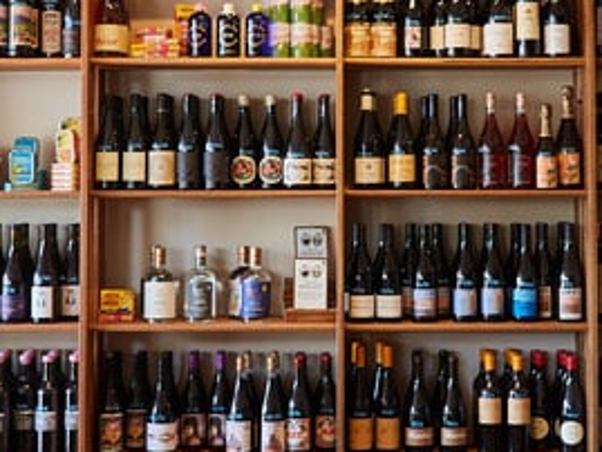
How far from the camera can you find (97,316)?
11.9ft

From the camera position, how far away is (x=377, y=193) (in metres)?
3.52

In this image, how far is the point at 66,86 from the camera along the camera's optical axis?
3.84 metres

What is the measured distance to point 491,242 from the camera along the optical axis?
3.65m

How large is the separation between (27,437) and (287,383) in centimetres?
83

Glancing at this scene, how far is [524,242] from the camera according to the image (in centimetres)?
361

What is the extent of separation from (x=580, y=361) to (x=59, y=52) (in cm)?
193

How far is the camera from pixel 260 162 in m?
3.65

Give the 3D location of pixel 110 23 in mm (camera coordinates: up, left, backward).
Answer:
(636, 595, -3630)

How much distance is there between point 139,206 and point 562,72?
1.47 meters

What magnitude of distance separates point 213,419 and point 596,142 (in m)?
1.48

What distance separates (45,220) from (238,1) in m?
0.96

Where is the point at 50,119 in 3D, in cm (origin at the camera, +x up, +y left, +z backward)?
(35, 83, -385)

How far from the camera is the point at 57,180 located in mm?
3672

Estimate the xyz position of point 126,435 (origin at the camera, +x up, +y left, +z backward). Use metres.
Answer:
(-0.66, 0.55, -3.67)

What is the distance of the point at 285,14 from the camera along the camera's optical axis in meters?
3.65

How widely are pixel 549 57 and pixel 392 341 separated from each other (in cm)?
105

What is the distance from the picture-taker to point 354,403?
3601 mm
